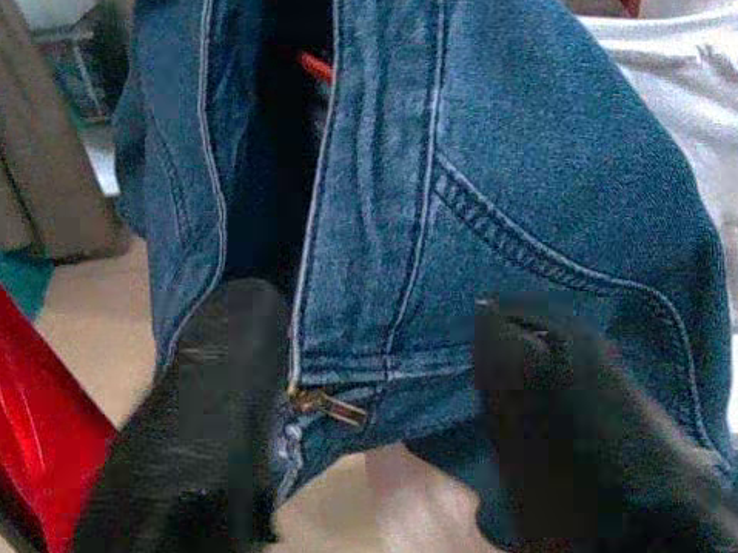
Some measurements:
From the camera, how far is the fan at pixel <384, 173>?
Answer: No fan in this image.
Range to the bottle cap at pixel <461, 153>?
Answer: No bottle cap in view.
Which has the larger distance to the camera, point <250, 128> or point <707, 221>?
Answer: Point <250, 128>.
